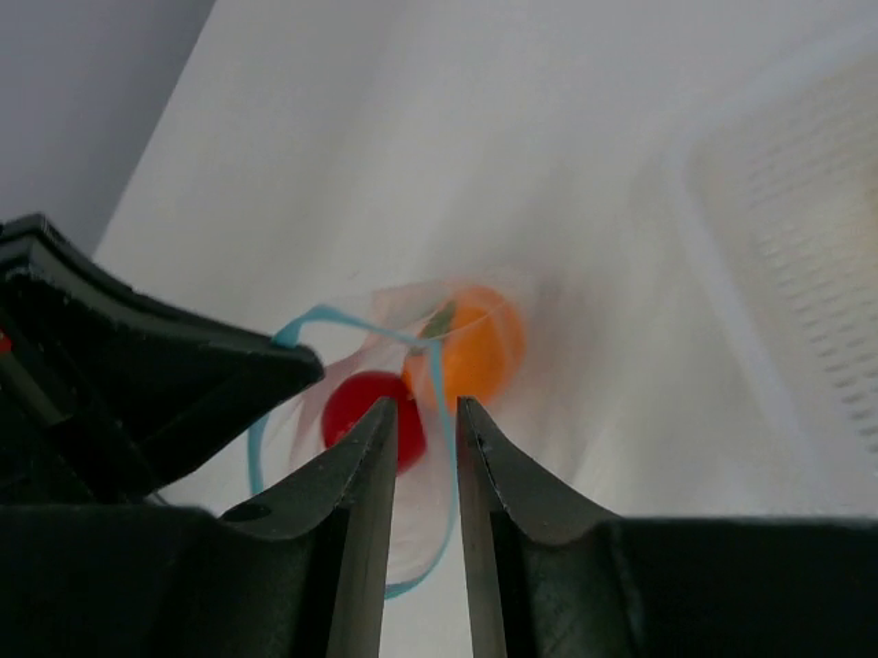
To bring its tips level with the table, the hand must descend 24 cm.
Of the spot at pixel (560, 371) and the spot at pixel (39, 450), the spot at pixel (39, 450) is higher.
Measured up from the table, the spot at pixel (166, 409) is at 23 cm.
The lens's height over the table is 38 cm.
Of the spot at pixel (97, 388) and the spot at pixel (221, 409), the spot at pixel (97, 388) is higher.
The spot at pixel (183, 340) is 23 cm above the table.
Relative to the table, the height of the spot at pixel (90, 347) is 26 cm.
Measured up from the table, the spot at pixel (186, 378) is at 23 cm.
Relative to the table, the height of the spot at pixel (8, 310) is 29 cm.
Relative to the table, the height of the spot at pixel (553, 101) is 0 cm.
